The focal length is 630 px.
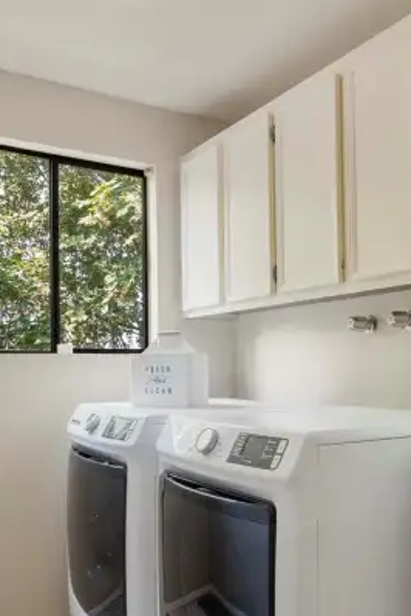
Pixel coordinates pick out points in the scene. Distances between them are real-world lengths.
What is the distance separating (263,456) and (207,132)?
2.35 metres

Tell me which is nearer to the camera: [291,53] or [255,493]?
[255,493]

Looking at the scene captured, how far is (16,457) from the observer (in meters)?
2.83

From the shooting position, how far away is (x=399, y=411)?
6.90 ft

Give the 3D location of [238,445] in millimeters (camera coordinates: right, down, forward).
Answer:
(91, 368, 1631)

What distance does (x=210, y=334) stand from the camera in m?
3.35

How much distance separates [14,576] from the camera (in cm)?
276

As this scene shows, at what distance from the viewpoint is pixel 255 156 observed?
269 cm

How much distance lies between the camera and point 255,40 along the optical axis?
265 cm

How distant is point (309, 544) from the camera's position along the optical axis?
4.66 feet

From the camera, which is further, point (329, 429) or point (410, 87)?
point (410, 87)

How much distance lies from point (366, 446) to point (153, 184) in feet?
7.04

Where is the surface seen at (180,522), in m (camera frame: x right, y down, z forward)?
(-0.07, 0.66, 1.86)

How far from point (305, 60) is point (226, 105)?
60cm

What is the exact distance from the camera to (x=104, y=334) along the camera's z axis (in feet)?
10.5

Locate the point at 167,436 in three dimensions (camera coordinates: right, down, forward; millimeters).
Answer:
(-115, 415, 1985)

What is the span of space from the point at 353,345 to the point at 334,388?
0.21 metres

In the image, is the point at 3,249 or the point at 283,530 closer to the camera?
the point at 283,530

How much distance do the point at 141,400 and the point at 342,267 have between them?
2.96 feet

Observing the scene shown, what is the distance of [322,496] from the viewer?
1.45m

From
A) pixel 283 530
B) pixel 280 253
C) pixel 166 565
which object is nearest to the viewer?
pixel 283 530

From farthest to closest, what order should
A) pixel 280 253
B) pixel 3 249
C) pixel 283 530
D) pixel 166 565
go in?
pixel 3 249 → pixel 280 253 → pixel 166 565 → pixel 283 530

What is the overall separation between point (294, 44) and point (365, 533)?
2.00 metres
